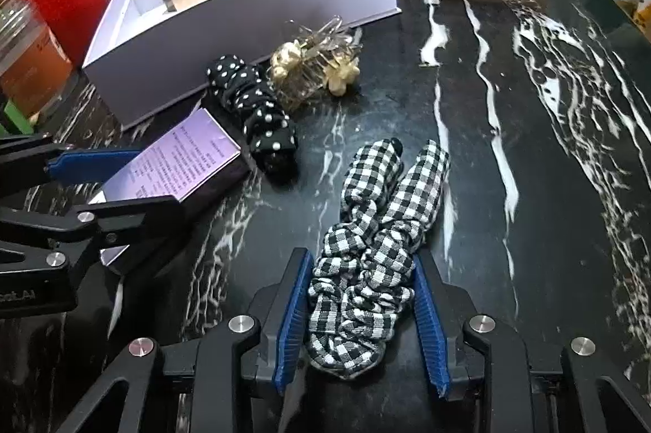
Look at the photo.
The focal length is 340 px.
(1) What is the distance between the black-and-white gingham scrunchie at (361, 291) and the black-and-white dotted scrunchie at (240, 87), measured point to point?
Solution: 5 inches.
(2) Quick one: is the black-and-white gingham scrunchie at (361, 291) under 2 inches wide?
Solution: Yes.
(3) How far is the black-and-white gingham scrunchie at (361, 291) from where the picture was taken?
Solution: 4 inches.
